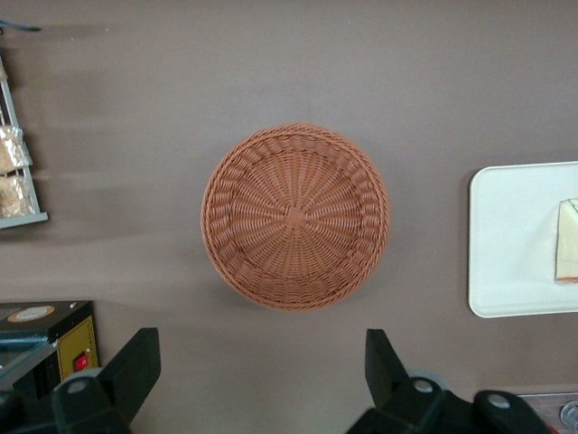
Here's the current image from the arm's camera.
Query: Work out how far the surface at column 402, row 100 is from the camera's viewpoint. (Unit: centimeters) No need to be exact. Number only.
Result: 57
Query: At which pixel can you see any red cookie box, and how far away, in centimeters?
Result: no red cookie box visible
Query: Give the pixel coordinates of any tray.
Result: column 515, row 240
Query: How much distance separates the camera from the basket seen at column 294, row 217 in centimeters? No need to be exact. Number only.
Result: 58
Query: how far is the surface at column 340, row 207 from the surface at column 81, row 218 in real life
(Unit: centimeters) No need to be exact. Number only.
Result: 44
Query: Can you see a black box? Return a boolean.
Result: true
Query: Less than 40 centimetres between the lens and the brown table seen at column 271, row 53? Return a boolean.
Result: false
